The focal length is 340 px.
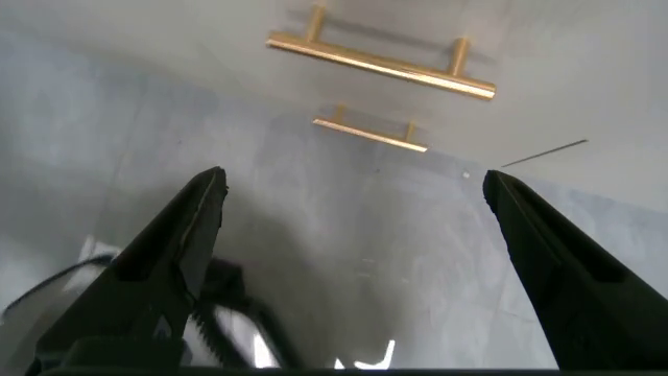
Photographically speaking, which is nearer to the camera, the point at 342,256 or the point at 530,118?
the point at 530,118

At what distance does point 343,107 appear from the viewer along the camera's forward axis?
0.407 m

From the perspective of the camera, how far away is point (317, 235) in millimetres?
629

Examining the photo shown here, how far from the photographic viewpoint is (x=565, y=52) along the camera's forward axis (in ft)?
0.643

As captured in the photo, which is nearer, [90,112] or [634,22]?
[634,22]

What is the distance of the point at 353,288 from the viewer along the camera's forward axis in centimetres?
62.2

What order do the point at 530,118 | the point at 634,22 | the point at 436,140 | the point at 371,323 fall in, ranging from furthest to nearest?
the point at 371,323, the point at 436,140, the point at 530,118, the point at 634,22

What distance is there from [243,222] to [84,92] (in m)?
0.447

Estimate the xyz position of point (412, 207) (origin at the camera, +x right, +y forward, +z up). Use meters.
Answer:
(0.146, 0.625, -0.036)

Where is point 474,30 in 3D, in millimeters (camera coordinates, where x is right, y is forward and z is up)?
(82, 197, 92)

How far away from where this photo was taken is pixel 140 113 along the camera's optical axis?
69.0 cm

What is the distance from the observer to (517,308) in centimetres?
59.6

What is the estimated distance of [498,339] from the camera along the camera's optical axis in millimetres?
593

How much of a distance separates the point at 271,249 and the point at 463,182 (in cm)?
37.5

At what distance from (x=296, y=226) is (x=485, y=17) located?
50.4cm

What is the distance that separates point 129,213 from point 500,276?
714 millimetres

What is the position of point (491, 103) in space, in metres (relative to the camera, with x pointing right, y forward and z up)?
(0.136, 0.293, 0.072)

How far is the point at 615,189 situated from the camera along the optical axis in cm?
47.0

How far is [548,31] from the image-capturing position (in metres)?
0.181

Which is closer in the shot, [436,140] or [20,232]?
[436,140]

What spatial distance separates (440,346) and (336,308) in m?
0.194

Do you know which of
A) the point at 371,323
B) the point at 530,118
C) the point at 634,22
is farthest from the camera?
the point at 371,323

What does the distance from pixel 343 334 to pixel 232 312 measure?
0.255 meters
